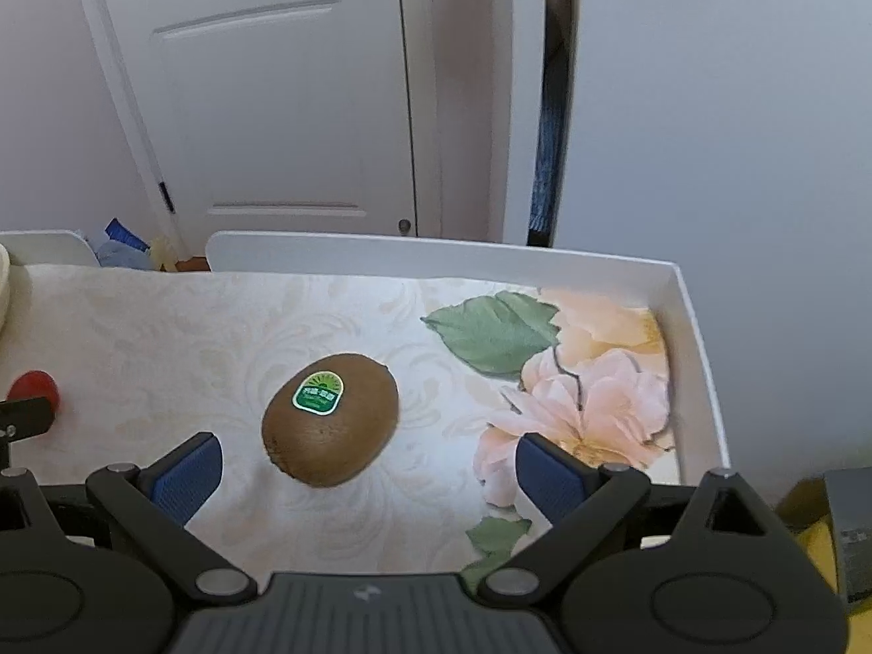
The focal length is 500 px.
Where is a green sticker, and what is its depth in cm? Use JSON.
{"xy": [318, 394], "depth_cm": 19.4}
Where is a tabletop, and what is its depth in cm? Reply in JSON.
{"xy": [161, 339], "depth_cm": 27.6}
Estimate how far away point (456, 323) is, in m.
0.26
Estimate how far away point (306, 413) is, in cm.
19.0
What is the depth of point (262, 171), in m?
1.29
